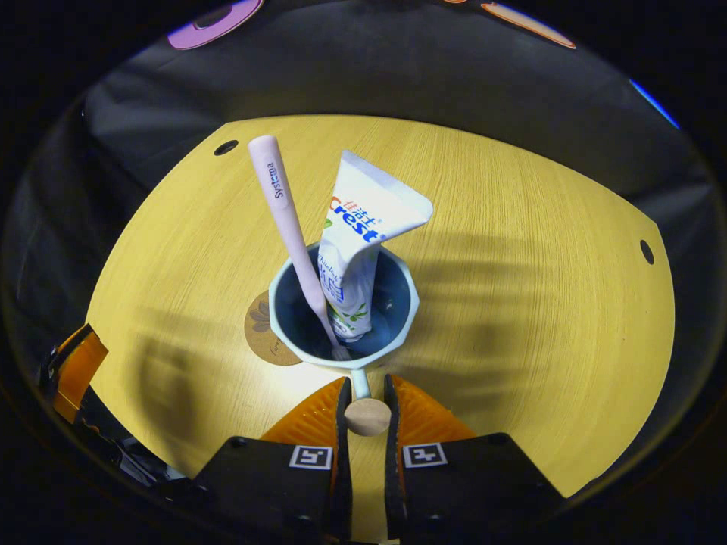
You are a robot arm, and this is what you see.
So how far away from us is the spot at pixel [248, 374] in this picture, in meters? 0.193
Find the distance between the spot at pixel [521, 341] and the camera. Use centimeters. 18.9
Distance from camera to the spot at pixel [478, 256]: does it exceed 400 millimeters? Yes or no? No
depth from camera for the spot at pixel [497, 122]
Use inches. 11.3
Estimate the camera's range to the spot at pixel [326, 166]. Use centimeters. 29.5
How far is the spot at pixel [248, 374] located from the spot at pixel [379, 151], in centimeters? 34.8
